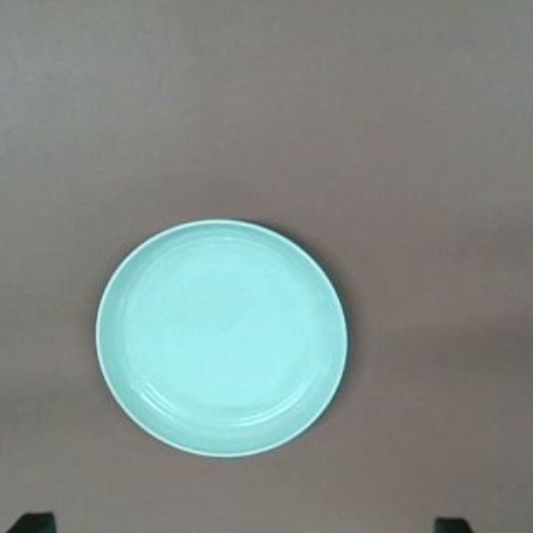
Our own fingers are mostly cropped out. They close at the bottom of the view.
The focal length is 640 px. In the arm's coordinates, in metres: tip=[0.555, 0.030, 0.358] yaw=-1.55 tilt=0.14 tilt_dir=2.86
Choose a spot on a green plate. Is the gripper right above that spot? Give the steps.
Green plate: at (222, 338)
Spot straight below the gripper: (292, 266)
Error right in the image ≈ -0.059 m
Error up in the image ≈ -0.062 m
Image right, in the arm's axes = (cos(yaw), sin(yaw)) = (cos(-1.55), sin(-1.55)) = (0.021, -1.000)
Image up, in the arm's axes = (-sin(yaw), cos(yaw)) = (1.000, 0.021)
Move = error right × image right + error up × image up = -0.059 × (0.021, -1.000) + (-0.062) × (1.000, 0.021) = (-0.063, 0.058) m
Goal = tip + move = (0.555, 0.030) + (-0.063, 0.058) = (0.492, 0.088) m
Distance to move = √((-0.063)² + 0.058²) = 0.086 m
Lined up (within 0.02 m)? 0.086 ≥ 0.02, so no
